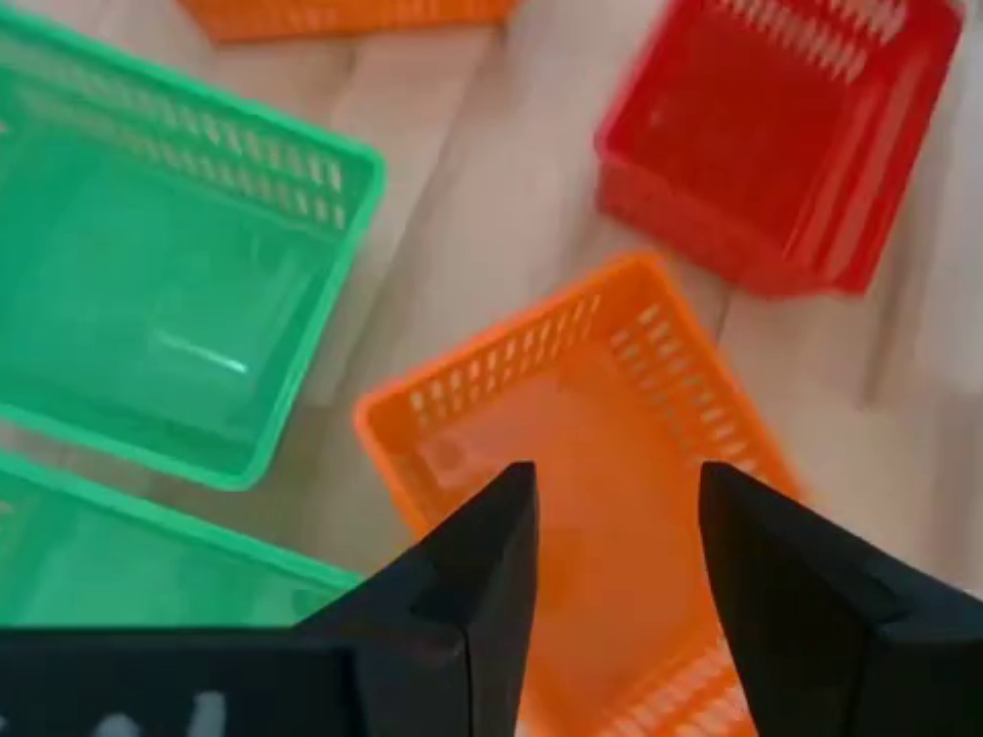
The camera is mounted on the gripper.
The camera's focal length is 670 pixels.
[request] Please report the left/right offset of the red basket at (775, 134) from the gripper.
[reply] 3.4 inches right.
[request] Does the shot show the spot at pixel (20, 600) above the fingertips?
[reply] No.
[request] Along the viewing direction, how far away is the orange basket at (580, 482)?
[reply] Roughly 10.3 inches.
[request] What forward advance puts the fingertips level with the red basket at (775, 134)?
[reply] Roughly 9.4 inches.
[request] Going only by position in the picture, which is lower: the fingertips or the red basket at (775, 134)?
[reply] The fingertips.
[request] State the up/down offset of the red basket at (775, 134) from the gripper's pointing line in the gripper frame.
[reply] 2.0 inches up.
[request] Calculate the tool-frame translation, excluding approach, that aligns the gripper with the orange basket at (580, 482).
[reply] 0.2 inches left / 3.0 inches down.
